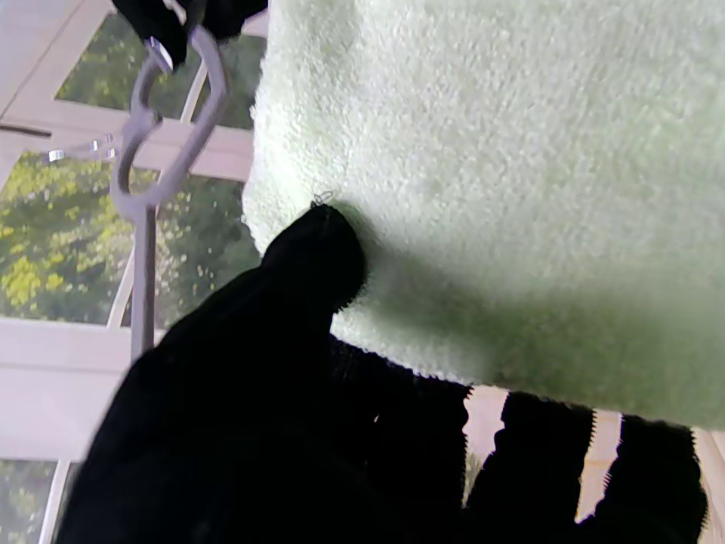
distance to the surface at (x=190, y=258) minus distance to the surface at (x=52, y=505): 128 mm.
distance to the surface at (x=80, y=78) minus distance to the surface at (x=111, y=381): 162 mm.
the surface at (x=101, y=239) vs the surface at (x=58, y=94) closest: The surface at (x=101, y=239).
distance from the surface at (x=36, y=140) to the surface at (x=80, y=78): 126 mm.
